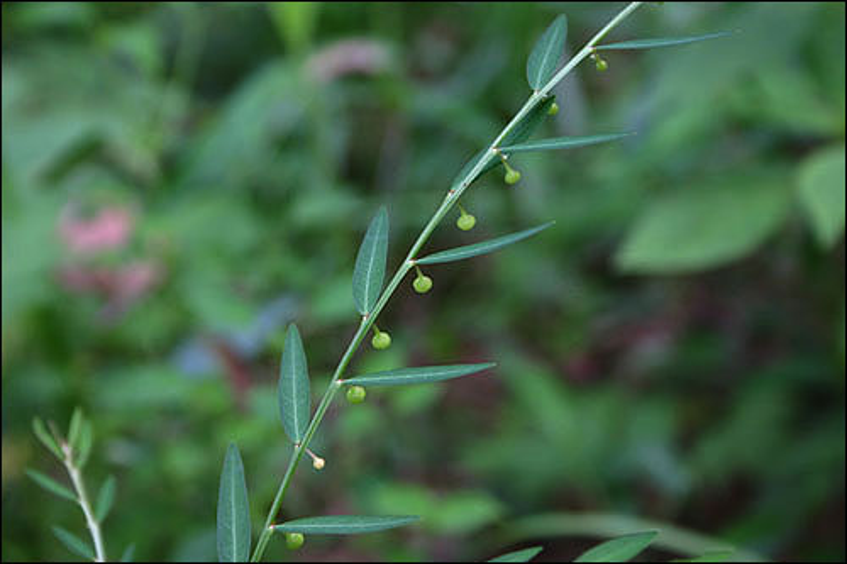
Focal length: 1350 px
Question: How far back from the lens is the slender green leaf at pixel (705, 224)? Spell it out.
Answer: Thirty-eight centimetres.

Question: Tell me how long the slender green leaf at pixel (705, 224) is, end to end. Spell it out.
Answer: Five centimetres.

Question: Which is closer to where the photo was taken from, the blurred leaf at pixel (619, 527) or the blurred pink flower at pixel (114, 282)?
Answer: The blurred leaf.

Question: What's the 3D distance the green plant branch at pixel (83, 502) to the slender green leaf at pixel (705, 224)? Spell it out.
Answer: Twenty-one centimetres.

